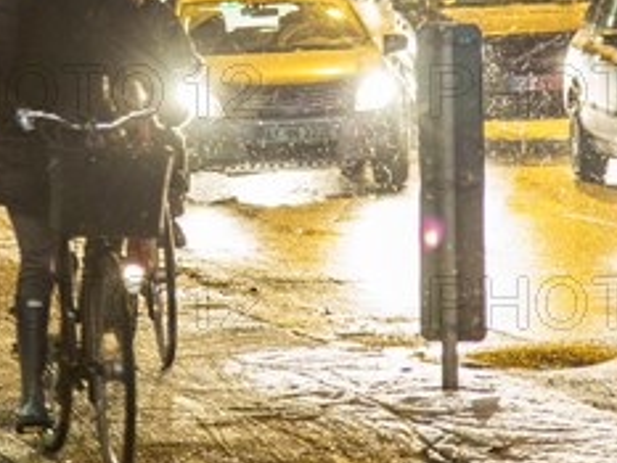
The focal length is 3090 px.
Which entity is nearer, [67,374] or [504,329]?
[67,374]

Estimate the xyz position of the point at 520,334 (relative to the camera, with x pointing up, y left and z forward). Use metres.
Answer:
(-0.45, -0.91, 13.40)

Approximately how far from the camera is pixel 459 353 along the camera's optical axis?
12592 mm

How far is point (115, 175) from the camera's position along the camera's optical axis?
9419 millimetres

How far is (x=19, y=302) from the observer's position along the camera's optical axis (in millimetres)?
10077

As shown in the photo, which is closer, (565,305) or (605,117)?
(565,305)

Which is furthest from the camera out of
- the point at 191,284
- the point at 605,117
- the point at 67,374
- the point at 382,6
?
the point at 382,6

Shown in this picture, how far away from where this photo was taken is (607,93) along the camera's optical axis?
21.6 metres

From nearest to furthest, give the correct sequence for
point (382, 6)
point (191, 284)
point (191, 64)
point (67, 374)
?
1. point (67, 374)
2. point (191, 64)
3. point (191, 284)
4. point (382, 6)

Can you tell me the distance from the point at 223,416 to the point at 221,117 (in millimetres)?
11572

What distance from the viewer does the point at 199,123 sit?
2232 cm

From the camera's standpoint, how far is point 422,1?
1144 inches

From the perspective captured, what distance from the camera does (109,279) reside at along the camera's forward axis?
9.58 meters

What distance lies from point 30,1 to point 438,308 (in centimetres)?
213

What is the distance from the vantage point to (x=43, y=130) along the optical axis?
9.61 meters

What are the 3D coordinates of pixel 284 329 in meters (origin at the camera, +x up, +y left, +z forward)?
(-0.43, 0.11, 13.58)

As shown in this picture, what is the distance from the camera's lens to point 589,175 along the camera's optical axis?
22.3 m

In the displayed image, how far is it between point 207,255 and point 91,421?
21.8 ft

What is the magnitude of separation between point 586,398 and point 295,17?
41.3 feet

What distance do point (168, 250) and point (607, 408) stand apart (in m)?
2.40

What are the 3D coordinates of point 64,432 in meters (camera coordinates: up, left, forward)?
(-0.66, 0.79, 10.04)

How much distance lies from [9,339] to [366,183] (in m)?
9.89

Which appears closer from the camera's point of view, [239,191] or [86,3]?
[86,3]
